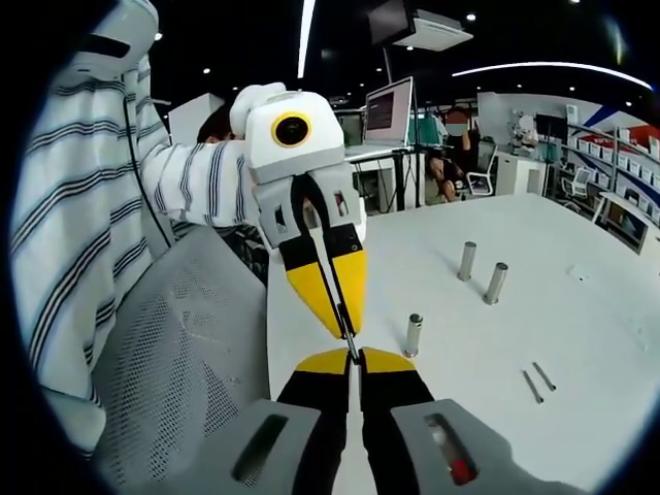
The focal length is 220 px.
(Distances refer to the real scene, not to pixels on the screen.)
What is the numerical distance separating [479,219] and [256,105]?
0.600 m

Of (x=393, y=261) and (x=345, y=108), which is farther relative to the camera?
(x=345, y=108)

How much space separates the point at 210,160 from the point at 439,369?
0.367 m

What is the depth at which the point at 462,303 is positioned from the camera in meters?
0.282

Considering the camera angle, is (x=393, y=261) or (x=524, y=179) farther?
(x=524, y=179)

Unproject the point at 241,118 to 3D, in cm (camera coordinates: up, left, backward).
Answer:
(10.4, 7.9, -13.2)

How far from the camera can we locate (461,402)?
0.159 metres

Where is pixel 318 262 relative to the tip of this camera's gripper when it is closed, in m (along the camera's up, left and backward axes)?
(0.056, 0.019, -0.002)

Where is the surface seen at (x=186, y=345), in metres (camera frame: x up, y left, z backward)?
(-0.101, 0.170, -0.172)

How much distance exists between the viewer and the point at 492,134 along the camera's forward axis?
403.8cm

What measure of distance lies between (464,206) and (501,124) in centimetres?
558.8

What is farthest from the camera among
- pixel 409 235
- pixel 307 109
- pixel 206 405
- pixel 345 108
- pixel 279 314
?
pixel 345 108

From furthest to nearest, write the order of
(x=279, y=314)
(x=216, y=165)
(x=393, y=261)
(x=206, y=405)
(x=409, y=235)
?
(x=409, y=235)
(x=393, y=261)
(x=279, y=314)
(x=216, y=165)
(x=206, y=405)

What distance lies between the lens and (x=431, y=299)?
30.1 cm

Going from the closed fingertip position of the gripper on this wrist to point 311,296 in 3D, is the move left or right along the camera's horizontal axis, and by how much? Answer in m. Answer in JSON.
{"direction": "left", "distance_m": 0.022}

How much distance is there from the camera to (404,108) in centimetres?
55.7

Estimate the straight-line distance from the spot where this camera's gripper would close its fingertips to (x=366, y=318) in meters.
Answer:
0.167

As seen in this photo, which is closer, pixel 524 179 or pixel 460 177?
pixel 460 177

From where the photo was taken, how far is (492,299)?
26.4 cm

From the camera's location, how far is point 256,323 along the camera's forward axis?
12.05 inches

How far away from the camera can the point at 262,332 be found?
1.003 feet

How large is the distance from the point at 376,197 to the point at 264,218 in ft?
8.736

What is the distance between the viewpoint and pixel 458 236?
454 mm

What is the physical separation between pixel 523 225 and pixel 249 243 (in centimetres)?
98.5

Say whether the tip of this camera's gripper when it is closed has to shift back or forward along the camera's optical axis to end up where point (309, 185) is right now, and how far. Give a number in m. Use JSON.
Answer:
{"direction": "forward", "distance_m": 0.045}

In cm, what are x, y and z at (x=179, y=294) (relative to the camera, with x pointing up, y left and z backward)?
(-5.1, 19.6, -20.3)

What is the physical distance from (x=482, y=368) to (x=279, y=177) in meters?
0.285
